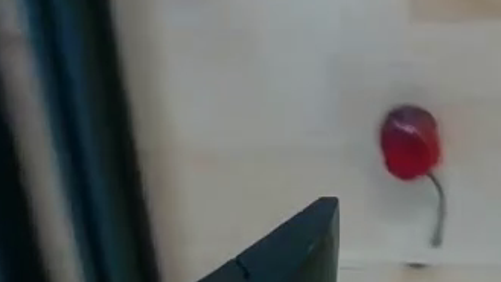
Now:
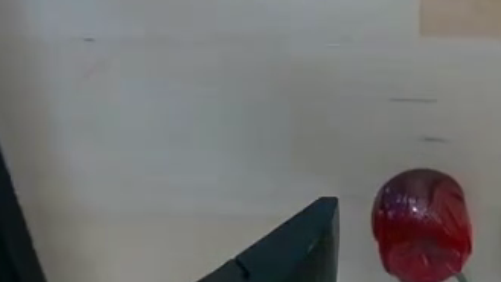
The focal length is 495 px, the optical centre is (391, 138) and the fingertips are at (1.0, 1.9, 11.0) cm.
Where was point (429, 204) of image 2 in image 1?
[414, 130]
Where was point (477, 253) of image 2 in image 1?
[447, 164]
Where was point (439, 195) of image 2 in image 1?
[420, 125]
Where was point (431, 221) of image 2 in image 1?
[415, 142]
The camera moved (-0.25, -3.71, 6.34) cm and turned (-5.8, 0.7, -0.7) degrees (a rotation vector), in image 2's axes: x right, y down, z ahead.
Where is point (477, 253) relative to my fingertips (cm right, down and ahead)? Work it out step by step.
Same point in image 1: (447, 164)
Lens distortion: small
Corrected for the turn = (447, 164) rotated by (5.8, -0.7, 0.7) degrees = (441, 114)
Shift in y = 114 - 253 = -139 px
Pixels from centre = 114 - 138 = -24 px
Depth = (focal length * move down - pixels from centre * move ahead) / shift = (495 * (-3.71) - (-24) * 6.34) / (-139) = (-1836.45 - (-152.16)) / (-139) = -1684.29 / (-139) = 12.1 cm
Right of the camera = (x - centre x) * depth / focal length = (477 - 391) * 12.1 / 495 = 2.1 cm
Down from the camera = (y - centre y) * depth / focal length = (253 - 138) * 12.1 / 495 = 2.8 cm
Offset = (right, down, depth) - fingertips = (2.1, 2.8, 12.1) - (1.0, 1.9, 11.0) = (1.1, 0.9, 1.1) cm
Between the fingers? maybe
